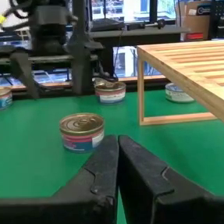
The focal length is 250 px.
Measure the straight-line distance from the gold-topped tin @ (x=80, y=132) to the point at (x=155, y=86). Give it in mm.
431 mm
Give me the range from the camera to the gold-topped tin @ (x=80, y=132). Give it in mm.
444 mm
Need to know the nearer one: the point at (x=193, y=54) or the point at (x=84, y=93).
the point at (x=193, y=54)
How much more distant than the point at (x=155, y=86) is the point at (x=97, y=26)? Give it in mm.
575 mm
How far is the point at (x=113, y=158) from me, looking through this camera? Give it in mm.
82 mm
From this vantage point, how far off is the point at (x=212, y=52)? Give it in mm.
390 mm
